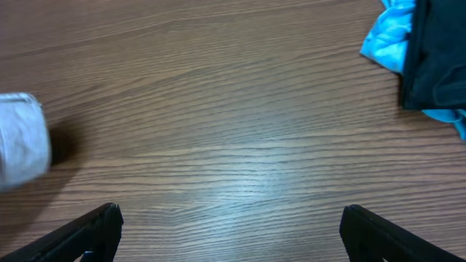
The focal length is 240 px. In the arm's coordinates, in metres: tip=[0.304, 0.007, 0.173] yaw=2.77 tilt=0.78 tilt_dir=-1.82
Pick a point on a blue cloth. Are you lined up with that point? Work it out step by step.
Blue cloth: at (384, 48)
Going straight down, the gripper lands at: (250, 216)
Offset right in the image ≈ 0.173 m
Offset up in the image ≈ 0.200 m
Image right, in the arm's axes = (cos(yaw), sin(yaw)) = (cos(2.77), sin(2.77)) = (-0.932, 0.363)
Image up, in the arm's axes = (-sin(yaw), cos(yaw)) = (-0.363, -0.932)
Move = offset right × image right + offset up × image up = 0.173 × (-0.932, 0.363) + 0.200 × (-0.363, -0.932) = (-0.234, -0.124) m
New position = tip + move = (0.304, 0.007) + (-0.234, -0.124) = (0.070, -0.117) m
Distance to move = √((-0.234)² + (-0.124)²) = 0.265 m
Lined up (within 0.02 m)? 0.265 ≥ 0.02, so no
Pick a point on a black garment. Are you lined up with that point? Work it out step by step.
Black garment: at (434, 73)
Going straight down, the gripper lands at: (250, 216)
Offset right in the image ≈ 0.190 m
Offset up in the image ≈ 0.136 m
Image right, in the arm's axes = (cos(yaw), sin(yaw)) = (cos(2.77), sin(2.77)) = (-0.932, 0.363)
Image up, in the arm's axes = (-sin(yaw), cos(yaw)) = (-0.363, -0.932)
Move = offset right × image right + offset up × image up = 0.190 × (-0.932, 0.363) + 0.136 × (-0.363, -0.932) = (-0.226, -0.058) m
New position = tip + move = (0.304, 0.007) + (-0.226, -0.058) = (0.078, -0.051) m
Distance to move = √((-0.226)² + (-0.058)²) = 0.233 m
Lined up (within 0.02 m)? 0.233 ≥ 0.02, so no
